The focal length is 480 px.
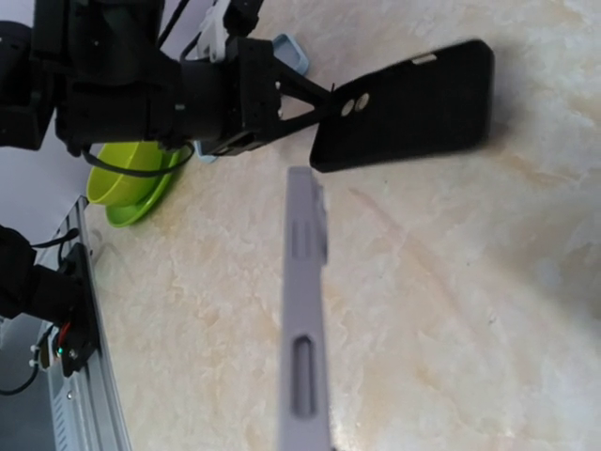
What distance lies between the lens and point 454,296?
259mm

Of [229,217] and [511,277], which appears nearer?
[511,277]

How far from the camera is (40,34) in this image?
23.8cm

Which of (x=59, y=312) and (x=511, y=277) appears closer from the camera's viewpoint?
(x=511, y=277)

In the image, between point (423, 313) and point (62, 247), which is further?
point (62, 247)

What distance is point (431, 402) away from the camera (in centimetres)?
24.2

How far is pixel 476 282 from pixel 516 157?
0.258 feet

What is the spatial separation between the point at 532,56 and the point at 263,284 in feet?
0.823

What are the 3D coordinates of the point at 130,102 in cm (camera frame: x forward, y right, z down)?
(29.1, -10.5, -7.8)

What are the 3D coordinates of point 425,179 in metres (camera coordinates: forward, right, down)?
(0.305, 0.084, -0.030)

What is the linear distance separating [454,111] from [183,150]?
0.333m

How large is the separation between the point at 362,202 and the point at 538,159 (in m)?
0.123

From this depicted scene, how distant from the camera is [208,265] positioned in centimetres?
42.3

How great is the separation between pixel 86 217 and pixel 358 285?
51.4cm

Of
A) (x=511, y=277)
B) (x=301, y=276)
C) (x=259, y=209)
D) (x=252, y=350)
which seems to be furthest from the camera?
(x=259, y=209)

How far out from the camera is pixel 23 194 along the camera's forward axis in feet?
2.291

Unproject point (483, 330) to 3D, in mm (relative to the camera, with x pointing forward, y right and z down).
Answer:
(240, 99, 55)

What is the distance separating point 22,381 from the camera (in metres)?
0.605

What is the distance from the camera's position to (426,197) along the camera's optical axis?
0.979 ft

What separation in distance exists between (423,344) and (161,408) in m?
0.241

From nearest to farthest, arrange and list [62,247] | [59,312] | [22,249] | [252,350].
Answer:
[252,350] < [22,249] < [59,312] < [62,247]

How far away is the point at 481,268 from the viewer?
0.836 feet

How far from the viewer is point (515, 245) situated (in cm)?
24.6
